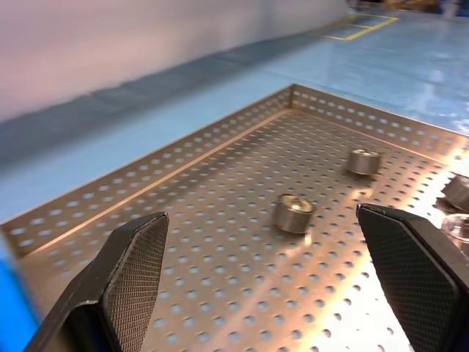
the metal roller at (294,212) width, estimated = 32 mm.
